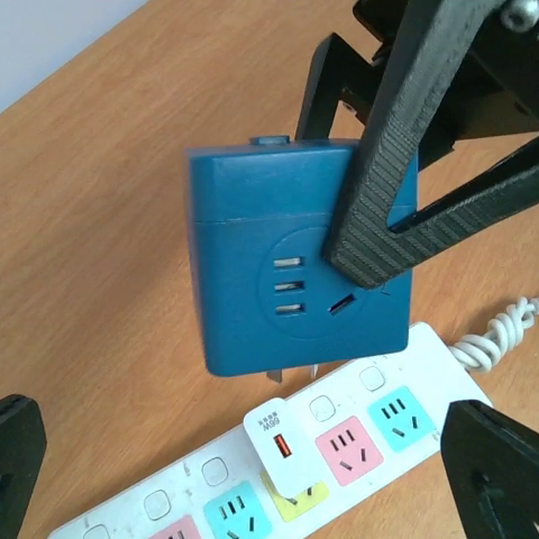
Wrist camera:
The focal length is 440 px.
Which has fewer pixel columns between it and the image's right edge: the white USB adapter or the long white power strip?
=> The long white power strip
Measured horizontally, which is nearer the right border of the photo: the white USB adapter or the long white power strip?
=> The long white power strip
